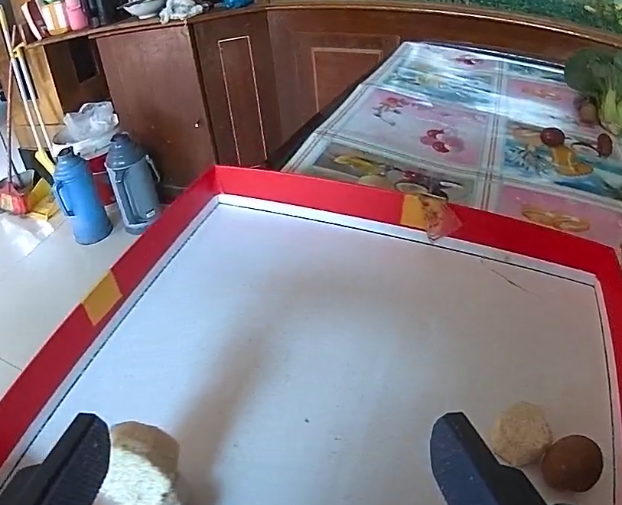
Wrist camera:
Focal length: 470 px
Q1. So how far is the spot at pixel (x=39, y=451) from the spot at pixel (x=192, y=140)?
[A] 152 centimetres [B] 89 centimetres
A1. A

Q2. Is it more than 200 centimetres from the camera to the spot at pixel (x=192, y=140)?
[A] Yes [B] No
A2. B

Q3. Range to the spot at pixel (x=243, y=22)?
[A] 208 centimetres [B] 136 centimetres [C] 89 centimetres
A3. B

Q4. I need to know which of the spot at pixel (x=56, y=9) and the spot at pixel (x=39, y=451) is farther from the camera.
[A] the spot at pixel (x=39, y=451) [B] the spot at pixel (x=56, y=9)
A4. B

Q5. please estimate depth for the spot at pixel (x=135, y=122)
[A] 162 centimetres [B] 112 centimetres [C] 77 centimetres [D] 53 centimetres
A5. A

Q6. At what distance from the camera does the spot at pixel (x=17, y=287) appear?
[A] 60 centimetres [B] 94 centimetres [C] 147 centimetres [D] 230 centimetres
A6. C

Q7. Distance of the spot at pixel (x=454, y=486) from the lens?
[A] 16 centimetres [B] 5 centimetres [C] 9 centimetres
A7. C

